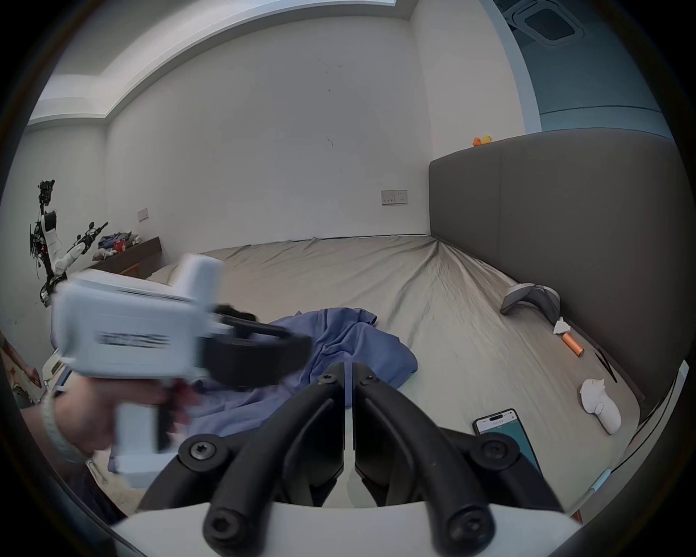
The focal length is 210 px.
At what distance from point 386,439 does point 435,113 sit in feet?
4.97

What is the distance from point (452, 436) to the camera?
0.167 ft

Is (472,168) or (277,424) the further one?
(472,168)

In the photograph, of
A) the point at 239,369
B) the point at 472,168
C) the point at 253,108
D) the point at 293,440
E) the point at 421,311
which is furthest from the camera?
the point at 253,108

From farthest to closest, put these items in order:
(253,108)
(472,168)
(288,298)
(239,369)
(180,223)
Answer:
(180,223), (253,108), (472,168), (288,298), (239,369)

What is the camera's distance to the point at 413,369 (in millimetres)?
304

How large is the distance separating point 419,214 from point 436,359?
1.17 m

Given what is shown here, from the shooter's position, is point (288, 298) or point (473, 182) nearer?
point (288, 298)

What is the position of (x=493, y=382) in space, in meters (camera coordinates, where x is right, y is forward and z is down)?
(0.246, 0.261, 0.174)

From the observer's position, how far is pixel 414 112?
3.349ft

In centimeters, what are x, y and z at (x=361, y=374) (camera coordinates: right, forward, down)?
(0.6, 9.1, 4.6)

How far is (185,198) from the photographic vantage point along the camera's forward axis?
1.18 m

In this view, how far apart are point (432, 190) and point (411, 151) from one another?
29.8 centimetres

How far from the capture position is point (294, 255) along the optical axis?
102.9 centimetres

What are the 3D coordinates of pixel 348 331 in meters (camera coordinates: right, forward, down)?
(0.001, 0.336, 0.088)

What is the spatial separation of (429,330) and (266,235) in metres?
1.25

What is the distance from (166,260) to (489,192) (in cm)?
228.8

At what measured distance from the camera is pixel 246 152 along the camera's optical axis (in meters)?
1.10

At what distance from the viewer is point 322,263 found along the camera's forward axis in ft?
2.91

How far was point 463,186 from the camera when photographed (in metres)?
0.79

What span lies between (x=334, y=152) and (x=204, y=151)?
0.96 meters

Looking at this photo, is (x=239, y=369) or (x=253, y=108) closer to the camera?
(x=239, y=369)

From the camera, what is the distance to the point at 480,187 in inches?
26.18
